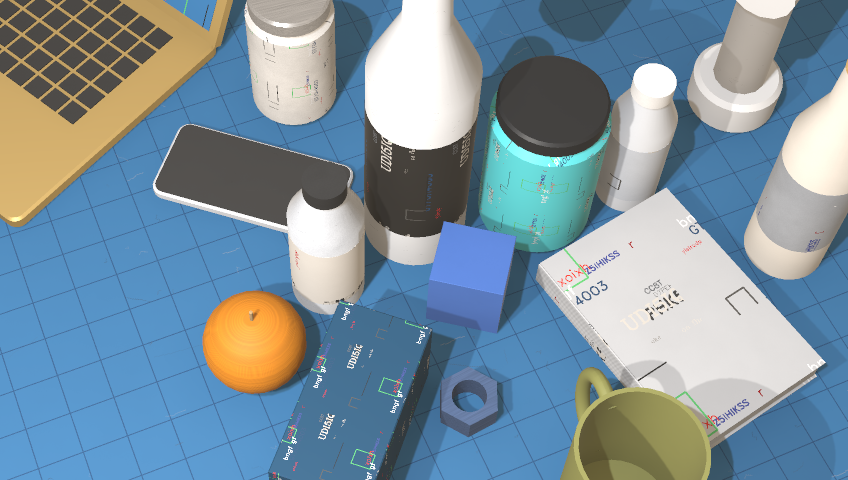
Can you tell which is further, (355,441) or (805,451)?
(805,451)

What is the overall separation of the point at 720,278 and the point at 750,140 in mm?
148

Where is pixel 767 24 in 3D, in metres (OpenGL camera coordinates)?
(0.249, 0.156, -1.043)

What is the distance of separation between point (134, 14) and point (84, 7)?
4.2 cm

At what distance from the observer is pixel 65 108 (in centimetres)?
110.9

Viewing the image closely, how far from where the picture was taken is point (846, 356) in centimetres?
103.8

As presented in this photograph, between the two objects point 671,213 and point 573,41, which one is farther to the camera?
point 573,41

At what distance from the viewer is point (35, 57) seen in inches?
44.62

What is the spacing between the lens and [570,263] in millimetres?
1043

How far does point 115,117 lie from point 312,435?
0.337 meters

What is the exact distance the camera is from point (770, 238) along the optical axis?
103.9 cm

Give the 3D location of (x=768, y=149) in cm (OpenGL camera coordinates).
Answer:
(27.1, 7.1, -113.1)

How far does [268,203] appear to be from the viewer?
107.7cm

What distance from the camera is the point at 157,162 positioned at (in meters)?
1.102

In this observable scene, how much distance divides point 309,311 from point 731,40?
0.374m

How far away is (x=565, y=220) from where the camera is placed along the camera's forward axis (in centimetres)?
103.6

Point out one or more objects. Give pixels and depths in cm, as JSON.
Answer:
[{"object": "jar", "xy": [544, 152], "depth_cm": 96.3}, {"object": "book", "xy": [679, 316], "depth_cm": 102.4}]

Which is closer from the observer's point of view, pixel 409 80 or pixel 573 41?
pixel 409 80
